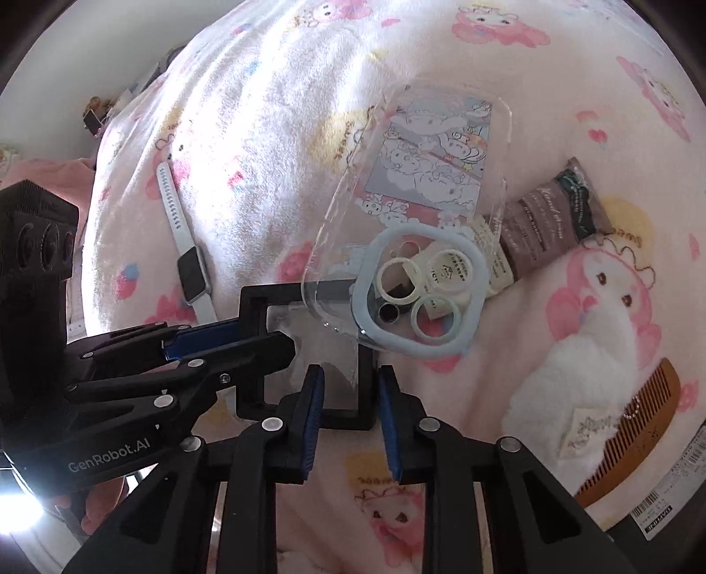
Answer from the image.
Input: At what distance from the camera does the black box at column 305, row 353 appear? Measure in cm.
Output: 13.7 cm.
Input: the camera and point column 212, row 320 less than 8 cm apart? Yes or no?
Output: No.
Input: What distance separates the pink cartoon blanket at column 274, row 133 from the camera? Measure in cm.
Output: 14.9 cm.
